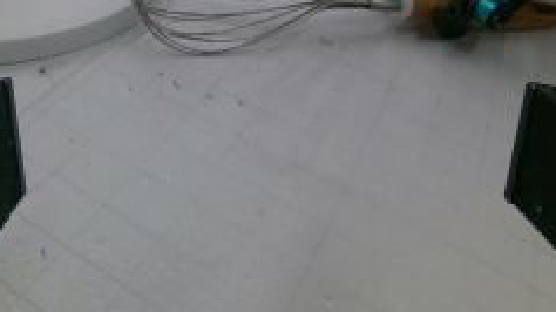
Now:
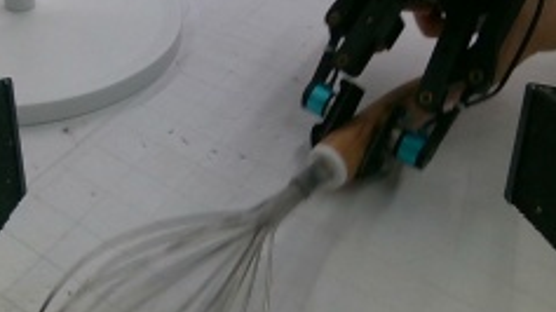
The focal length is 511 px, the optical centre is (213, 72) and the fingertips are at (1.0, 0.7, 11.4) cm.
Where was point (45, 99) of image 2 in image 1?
[19, 36]
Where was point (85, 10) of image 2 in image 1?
out of view
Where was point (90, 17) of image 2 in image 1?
out of view
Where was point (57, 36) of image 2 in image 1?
out of view
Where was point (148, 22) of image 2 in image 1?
out of view
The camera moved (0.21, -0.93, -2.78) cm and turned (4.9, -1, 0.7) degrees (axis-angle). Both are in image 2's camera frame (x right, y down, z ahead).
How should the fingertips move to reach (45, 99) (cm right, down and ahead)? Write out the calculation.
Match in image 1: (19, 36)
Lens distortion: small
With the camera's turn undone = (19, 36) rotated by (-4.9, 1, -0.7) degrees = (29, 82)
Shift in y = 82 - 99 = -17 px
Pixels from centre = 82 - 72 = 10 px
Depth = (focal length * move down - pixels from centre * move ahead) / shift = (511 * (-0.93) - 10 * (-2.78)) / (-17) = (-475.23 - (-27.8)) / (-17) = -447.43 / (-17) = 26.3 cm
Right of the camera = (x - centre x) * depth / focal length = (45 - 213) * 26.3 / 511 = -8.6 cm
Down from the camera = (y - centre y) * depth / focal length = (99 - 72) * 26.3 / 511 = 1.4 cm
Offset = (right, down, depth) - fingertips = (-8.6, 1.4, 26.3) - (1.0, 0.7, 11.4) = (-9.6, 0.7, 14.9) cm
Is that point where the fingertips would close? no
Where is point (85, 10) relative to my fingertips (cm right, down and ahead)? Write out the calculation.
Match in image 1: out of view, so can't triangulate
Estimated depth ~ 33.3 cm
Right of the camera = (x - centre x) * depth / focal length = (85 - 213) * 33.3 / 511 = -8.3 cm
Down from the camera = (y - centre y) * depth / focal length = (10 - 72) * 33.3 / 511 = -4.0 cm
Offset = (right, down, depth) - fingertips = (-8.3, -4.0, 33.3) - (1.0, 0.7, 11.4) = (-9.3, -4.7, 21.9) cm
Is that point where the fingertips would close? no
